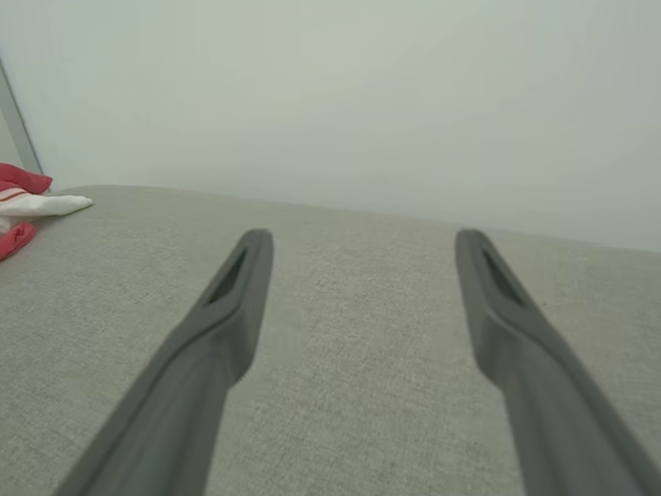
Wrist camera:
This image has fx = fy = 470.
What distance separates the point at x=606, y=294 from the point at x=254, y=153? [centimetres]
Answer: approx. 54.3 cm
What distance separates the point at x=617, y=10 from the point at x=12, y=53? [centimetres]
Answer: approx. 101.2 cm
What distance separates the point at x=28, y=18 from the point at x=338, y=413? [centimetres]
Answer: approx. 92.4 cm
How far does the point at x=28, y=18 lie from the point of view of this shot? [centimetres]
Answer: approx. 81.4 cm
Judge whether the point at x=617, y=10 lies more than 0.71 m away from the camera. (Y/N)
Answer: N
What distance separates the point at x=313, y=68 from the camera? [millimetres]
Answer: approx. 612 mm
